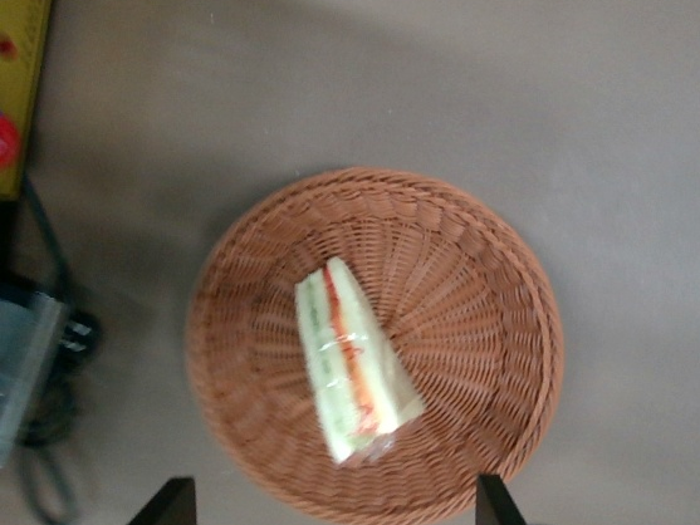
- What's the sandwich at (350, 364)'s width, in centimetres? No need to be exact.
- Around 6 centimetres.
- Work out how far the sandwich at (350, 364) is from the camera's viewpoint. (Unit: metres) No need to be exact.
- Around 0.33 metres.
